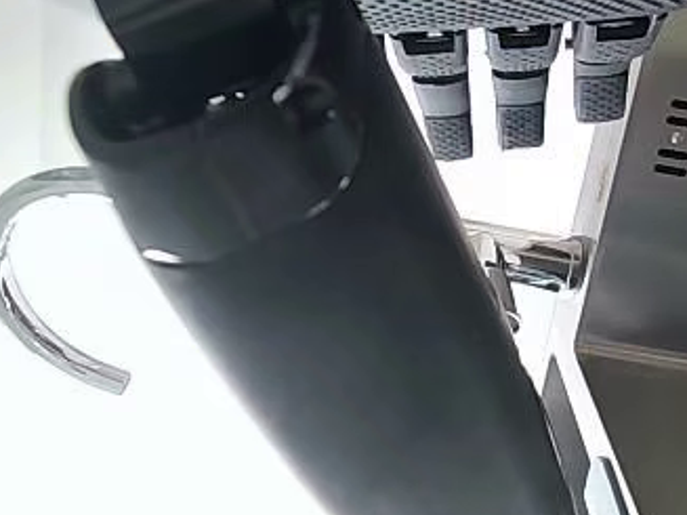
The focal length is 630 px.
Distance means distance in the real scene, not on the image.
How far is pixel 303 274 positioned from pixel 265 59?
1.9cm

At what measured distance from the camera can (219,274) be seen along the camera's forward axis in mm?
58

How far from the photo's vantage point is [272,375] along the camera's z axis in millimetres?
63

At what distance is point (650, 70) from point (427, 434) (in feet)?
1.062

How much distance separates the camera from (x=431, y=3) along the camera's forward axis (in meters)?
0.079

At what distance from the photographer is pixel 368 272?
0.058 meters

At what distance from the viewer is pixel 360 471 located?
69mm

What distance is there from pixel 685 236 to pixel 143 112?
1.195ft

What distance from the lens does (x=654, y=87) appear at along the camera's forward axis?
12.74 inches

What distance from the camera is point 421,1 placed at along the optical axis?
0.077 m

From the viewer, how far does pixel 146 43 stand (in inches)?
2.11

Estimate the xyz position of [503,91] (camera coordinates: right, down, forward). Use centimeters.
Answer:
(3.9, -4.1, 14.9)

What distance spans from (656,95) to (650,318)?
0.136 m

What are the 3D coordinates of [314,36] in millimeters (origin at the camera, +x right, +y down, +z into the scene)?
(-2, -19, 53)

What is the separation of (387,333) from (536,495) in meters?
0.030

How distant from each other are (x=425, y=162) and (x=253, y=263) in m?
0.019

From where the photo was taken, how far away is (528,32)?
0.392 ft

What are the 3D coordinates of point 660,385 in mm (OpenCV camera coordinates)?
(189, 77, 363)
